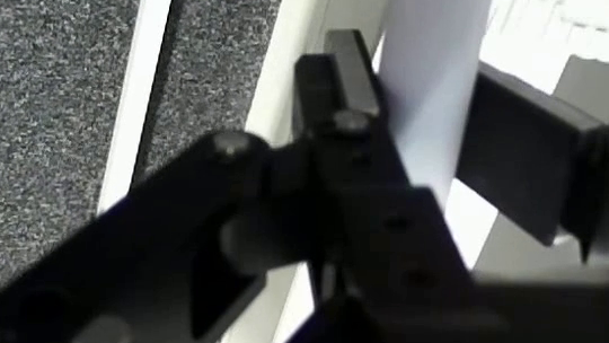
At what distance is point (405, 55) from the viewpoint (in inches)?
5.86

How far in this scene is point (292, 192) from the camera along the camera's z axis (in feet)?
0.408

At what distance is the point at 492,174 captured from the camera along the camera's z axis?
0.158m

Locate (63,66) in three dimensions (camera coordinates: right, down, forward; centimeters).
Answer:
(-31.3, -13.7, 97.3)

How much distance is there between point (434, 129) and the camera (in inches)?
6.13

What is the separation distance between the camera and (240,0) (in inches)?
41.41

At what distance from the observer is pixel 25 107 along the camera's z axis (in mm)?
978

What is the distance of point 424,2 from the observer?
0.142 metres

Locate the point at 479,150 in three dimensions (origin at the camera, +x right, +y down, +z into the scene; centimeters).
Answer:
(3.5, -0.5, 16.0)

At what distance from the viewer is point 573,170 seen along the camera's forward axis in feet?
0.459

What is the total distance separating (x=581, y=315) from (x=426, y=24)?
66mm

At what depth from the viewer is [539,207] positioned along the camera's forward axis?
14.9 centimetres

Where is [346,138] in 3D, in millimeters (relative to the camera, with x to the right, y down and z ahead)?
(7, -6, 127)
